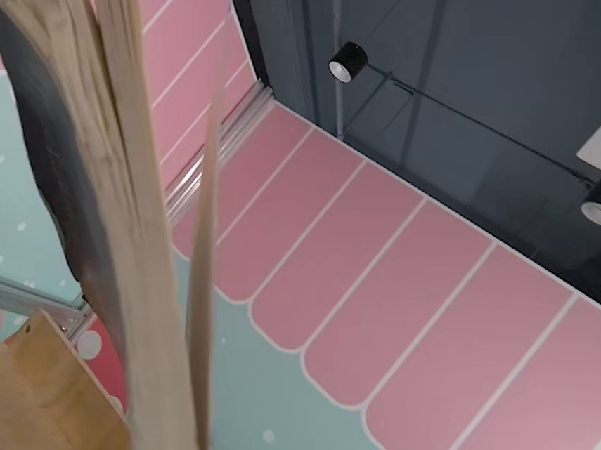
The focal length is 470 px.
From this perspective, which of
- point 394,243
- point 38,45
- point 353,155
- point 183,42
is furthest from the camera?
point 353,155

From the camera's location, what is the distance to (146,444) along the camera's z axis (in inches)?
2.86

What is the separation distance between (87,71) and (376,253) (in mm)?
699

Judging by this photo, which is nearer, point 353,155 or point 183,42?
point 183,42

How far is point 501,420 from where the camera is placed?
2.267ft

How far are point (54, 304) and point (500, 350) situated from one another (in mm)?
632

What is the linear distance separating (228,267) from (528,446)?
44.0 cm

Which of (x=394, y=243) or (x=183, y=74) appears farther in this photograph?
(x=394, y=243)

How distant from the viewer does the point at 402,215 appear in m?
0.78

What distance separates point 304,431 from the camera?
27.50 inches

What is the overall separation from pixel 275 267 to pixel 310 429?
22.7 centimetres

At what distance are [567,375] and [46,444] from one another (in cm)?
62.6

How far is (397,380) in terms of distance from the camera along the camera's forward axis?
71.2 centimetres

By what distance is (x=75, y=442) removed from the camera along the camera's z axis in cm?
40.4

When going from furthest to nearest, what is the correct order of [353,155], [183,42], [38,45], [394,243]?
1. [353,155]
2. [394,243]
3. [183,42]
4. [38,45]

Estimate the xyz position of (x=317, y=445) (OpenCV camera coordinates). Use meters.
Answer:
(0.015, 0.287, 0.693)

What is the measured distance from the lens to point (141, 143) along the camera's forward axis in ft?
0.29

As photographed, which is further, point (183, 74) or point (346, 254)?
point (346, 254)

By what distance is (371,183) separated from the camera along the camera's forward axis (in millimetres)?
805

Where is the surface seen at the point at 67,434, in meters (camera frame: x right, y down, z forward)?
(-0.218, 0.187, 0.407)

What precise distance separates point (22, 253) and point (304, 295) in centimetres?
42.6

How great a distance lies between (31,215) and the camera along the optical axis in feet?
1.87

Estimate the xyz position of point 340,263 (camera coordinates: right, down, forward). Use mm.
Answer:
(51, 55, 769)
